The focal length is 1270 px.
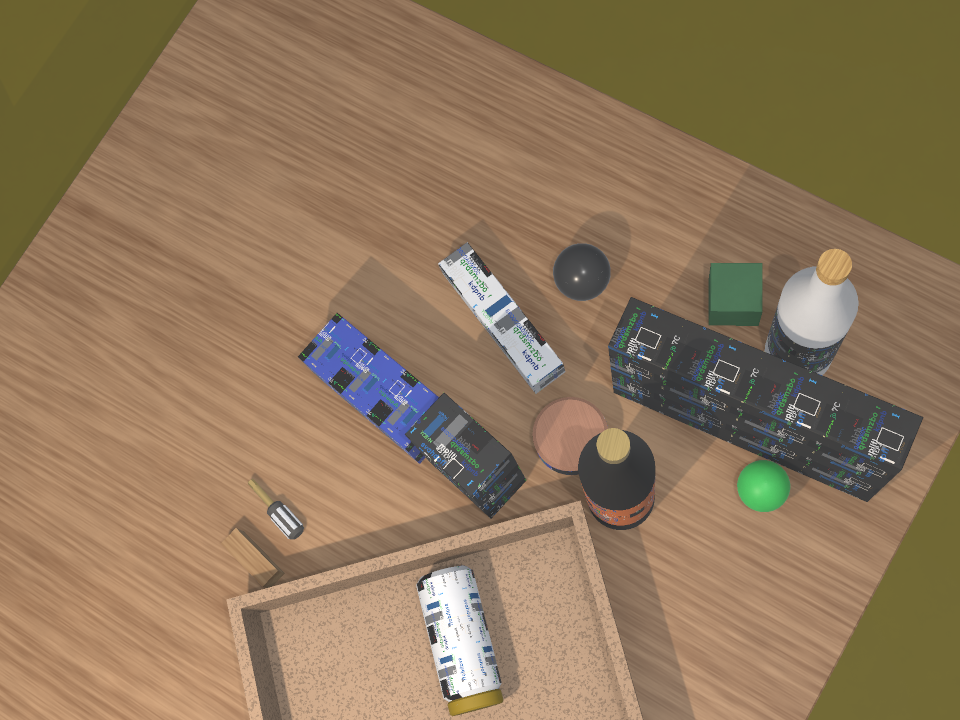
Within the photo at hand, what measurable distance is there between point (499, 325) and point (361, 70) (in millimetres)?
401

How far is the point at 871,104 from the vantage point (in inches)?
94.88

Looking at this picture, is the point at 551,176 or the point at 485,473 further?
the point at 551,176

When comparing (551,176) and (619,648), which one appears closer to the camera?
(619,648)

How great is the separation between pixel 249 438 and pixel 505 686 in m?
0.417

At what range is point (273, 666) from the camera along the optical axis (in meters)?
1.434

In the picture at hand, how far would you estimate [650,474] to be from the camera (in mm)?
1244

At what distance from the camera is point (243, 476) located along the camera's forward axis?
1500 mm

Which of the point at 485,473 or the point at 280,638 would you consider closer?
the point at 485,473

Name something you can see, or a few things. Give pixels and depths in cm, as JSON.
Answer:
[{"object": "bottle", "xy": [618, 478], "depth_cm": 121.1}, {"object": "box", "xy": [467, 455], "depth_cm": 130.2}]

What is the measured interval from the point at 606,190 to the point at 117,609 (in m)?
0.758

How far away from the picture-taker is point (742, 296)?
142.0 cm

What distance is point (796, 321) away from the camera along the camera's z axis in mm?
1263

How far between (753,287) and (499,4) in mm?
1337

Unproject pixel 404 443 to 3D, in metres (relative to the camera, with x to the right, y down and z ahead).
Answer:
(-0.082, 0.091, 1.386)

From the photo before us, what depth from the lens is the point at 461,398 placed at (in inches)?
58.68

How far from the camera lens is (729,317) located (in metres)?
1.440

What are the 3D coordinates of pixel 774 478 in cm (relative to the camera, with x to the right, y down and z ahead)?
(31.5, 12.7, 136.6)
